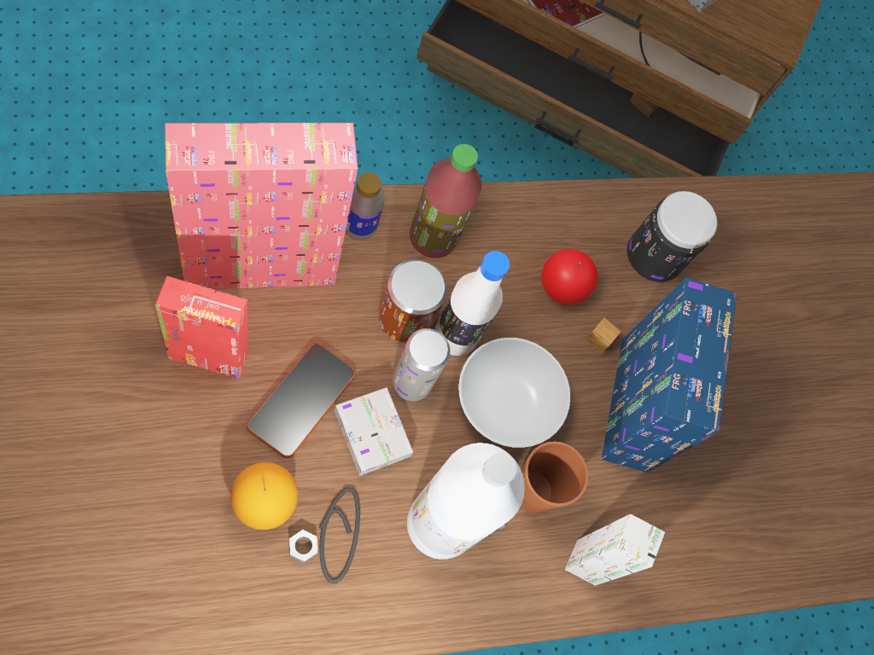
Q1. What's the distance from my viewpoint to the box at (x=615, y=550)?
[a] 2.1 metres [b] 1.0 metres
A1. b

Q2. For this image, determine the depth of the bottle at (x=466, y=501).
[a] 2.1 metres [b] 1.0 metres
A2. b

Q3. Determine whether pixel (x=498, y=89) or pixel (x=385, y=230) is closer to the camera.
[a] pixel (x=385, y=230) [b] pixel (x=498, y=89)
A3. a

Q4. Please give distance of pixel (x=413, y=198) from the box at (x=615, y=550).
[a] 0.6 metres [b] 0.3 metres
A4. a

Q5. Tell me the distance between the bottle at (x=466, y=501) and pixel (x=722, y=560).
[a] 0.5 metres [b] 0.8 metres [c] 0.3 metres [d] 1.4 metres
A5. a

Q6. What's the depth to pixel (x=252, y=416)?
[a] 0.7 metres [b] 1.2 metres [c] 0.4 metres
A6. b

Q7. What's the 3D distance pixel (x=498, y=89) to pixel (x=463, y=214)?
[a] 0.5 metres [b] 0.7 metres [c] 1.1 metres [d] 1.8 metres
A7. c

